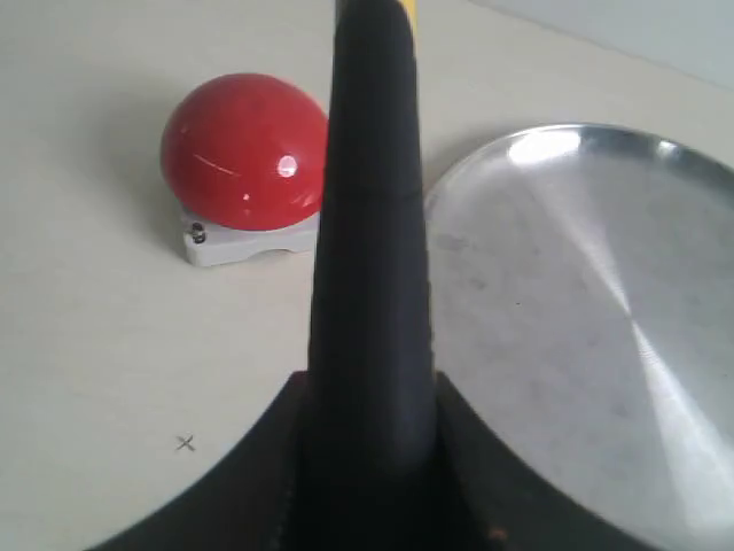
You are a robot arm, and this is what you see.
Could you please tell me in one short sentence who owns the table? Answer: I can't tell who owns the table from the photo.
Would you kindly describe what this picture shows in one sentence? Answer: A dark gripper reaches over a pale surface with a shiny red dome on a white base and a round silver metal tray.
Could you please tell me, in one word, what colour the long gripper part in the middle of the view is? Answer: Black
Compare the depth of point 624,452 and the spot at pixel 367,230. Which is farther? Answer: Point 624,452
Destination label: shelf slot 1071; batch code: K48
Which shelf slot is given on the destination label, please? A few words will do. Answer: Shelf slot 1071
